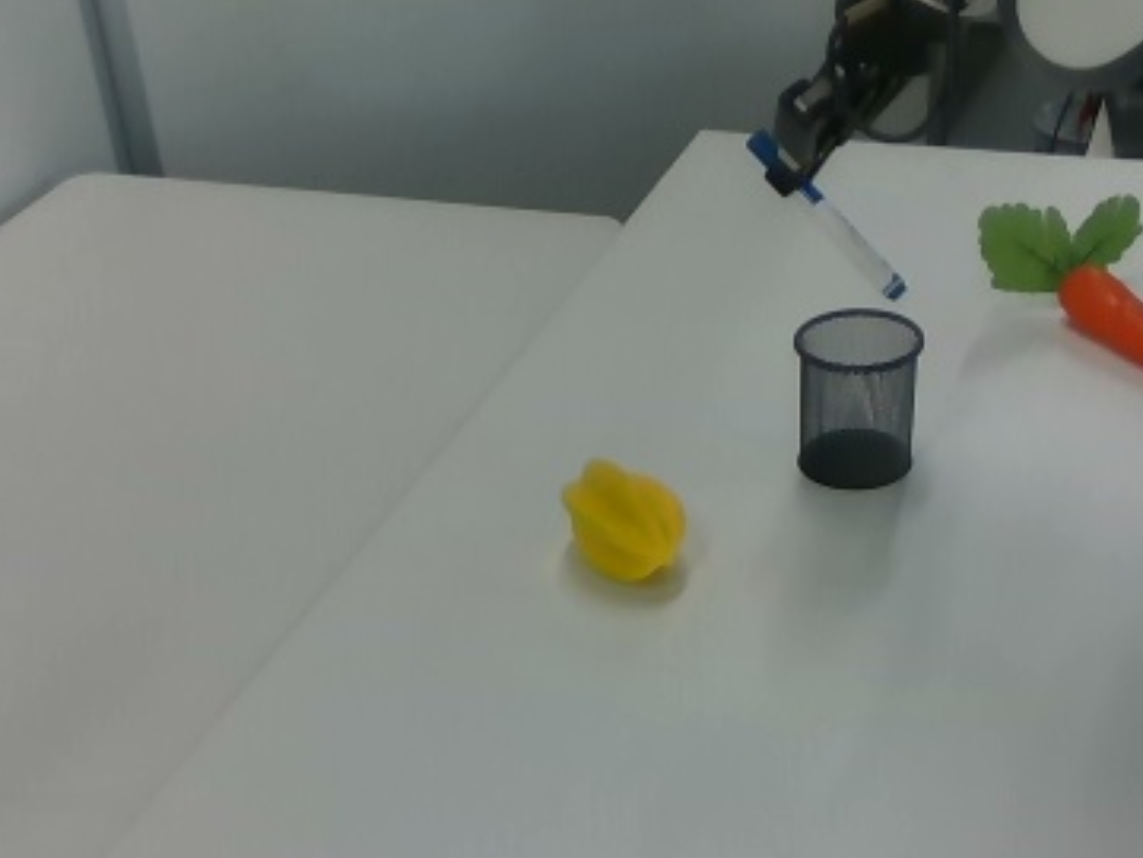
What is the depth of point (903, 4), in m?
1.113
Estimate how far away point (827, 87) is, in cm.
116.1
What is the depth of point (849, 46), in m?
1.148
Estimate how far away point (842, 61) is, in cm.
115.5
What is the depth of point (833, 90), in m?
1.165
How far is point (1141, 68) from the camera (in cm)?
98.3
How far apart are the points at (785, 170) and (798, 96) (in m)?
0.085
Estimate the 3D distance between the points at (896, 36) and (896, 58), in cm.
1.5
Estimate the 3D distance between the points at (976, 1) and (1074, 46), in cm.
14.1
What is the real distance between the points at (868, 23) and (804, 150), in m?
0.094
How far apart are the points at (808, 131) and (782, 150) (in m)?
0.063
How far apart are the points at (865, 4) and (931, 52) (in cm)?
4.9
